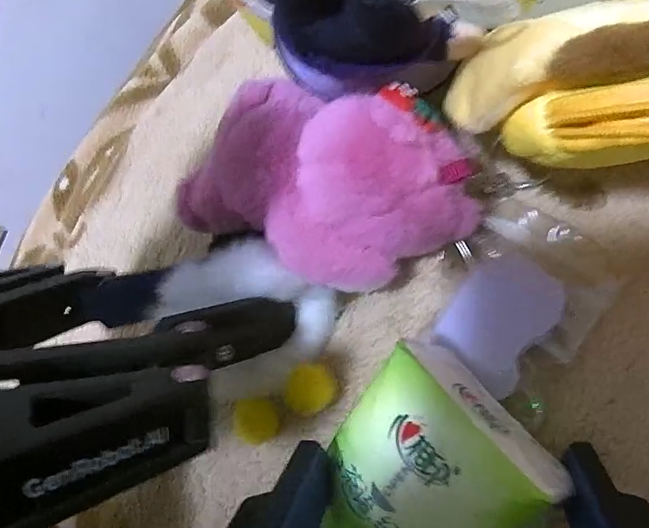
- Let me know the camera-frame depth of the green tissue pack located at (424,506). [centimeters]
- 9.4 centimeters
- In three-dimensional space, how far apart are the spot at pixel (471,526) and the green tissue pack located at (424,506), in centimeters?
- 1.1 centimeters
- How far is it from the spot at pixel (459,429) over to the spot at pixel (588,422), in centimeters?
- 4.8 centimeters
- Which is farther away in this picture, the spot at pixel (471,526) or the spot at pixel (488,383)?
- The spot at pixel (488,383)
